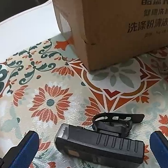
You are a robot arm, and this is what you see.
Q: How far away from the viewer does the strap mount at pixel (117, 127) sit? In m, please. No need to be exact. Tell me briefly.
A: Its depth is about 0.11m.
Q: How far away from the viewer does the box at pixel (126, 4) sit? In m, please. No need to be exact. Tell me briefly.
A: Its depth is about 0.12m.
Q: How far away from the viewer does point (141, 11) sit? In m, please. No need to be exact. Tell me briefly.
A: Its depth is about 0.13m.
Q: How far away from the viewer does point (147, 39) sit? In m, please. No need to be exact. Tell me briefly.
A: Its depth is about 0.17m.
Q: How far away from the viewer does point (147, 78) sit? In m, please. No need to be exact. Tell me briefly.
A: Its depth is about 0.17m.
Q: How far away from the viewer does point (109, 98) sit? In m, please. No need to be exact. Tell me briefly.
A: Its depth is about 0.15m.
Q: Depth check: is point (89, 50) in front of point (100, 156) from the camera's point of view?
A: no
